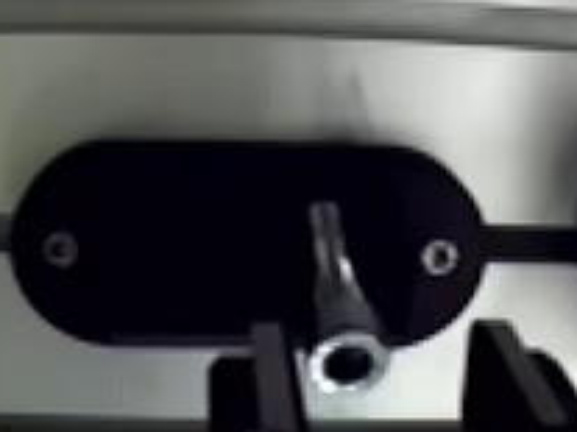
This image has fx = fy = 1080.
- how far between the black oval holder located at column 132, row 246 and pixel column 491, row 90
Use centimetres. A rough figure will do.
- about 9 cm
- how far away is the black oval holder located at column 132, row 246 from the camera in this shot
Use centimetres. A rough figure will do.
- about 22 cm
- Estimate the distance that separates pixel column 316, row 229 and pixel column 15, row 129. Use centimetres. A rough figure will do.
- about 7 cm
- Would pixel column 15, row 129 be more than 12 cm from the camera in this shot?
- yes
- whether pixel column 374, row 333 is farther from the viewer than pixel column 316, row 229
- no
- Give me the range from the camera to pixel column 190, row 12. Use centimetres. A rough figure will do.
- about 23 cm
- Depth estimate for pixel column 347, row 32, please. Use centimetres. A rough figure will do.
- about 24 cm
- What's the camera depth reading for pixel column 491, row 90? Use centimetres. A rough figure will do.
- about 24 cm
